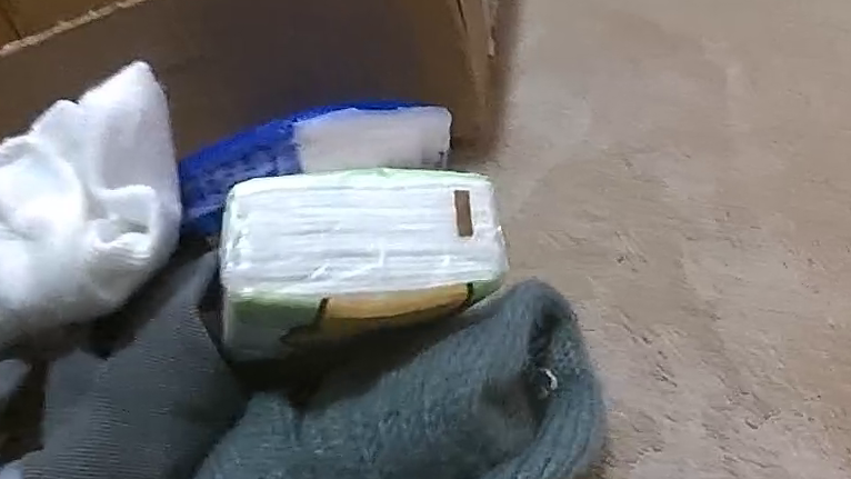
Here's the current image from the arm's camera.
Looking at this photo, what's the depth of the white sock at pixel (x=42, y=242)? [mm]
119 millimeters.
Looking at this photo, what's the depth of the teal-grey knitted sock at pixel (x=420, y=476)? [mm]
114 millimeters.
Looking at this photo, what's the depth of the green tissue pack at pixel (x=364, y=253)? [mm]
108 millimeters.
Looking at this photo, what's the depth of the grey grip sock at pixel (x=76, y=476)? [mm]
117 millimeters.
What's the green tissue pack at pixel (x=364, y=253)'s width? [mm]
27 millimeters.
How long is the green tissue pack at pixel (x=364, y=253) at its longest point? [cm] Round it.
5 centimeters.
